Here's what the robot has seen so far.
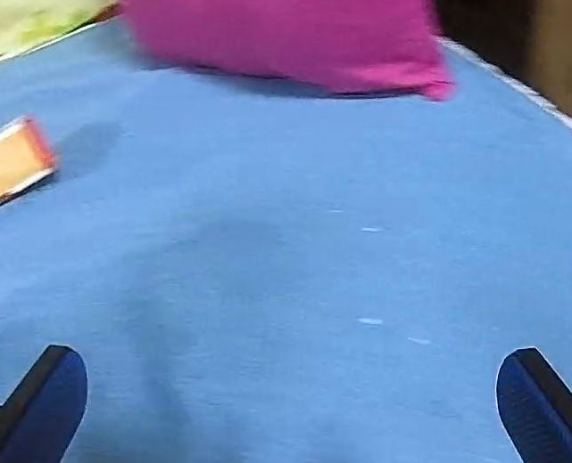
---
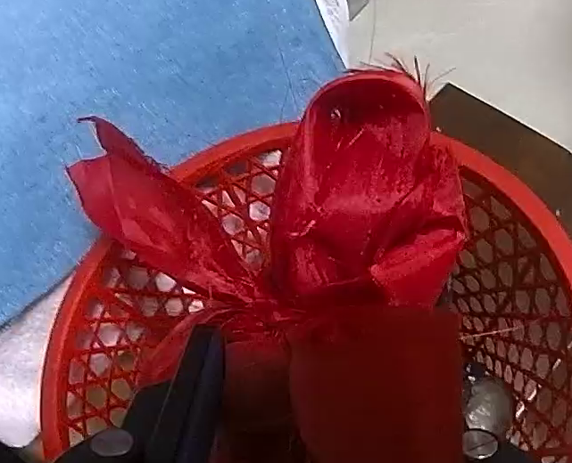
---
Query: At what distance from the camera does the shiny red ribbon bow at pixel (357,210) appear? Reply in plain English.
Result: From the lens, the shiny red ribbon bow at pixel (357,210) is about 4.1 inches away.
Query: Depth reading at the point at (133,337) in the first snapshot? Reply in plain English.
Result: The distance from the camera to the point at (133,337) in the first snapshot is 11.3 inches.
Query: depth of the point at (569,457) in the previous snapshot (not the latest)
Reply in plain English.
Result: Measured from the camera, the point at (569,457) in the previous snapshot (not the latest) is 3.1 inches away.
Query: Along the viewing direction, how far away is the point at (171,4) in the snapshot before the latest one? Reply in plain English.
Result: The point at (171,4) in the snapshot before the latest one has a depth from the camera of 17.9 inches.
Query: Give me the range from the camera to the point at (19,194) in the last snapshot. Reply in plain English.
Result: Seen from the camera, the point at (19,194) in the last snapshot lies at a depth of 9.5 inches.
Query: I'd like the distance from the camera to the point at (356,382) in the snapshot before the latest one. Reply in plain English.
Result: The range from the camera to the point at (356,382) in the snapshot before the latest one is 10.1 inches.
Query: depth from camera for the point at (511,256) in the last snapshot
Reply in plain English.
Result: The distance between the lens and the point at (511,256) in the last snapshot is 9.3 inches.
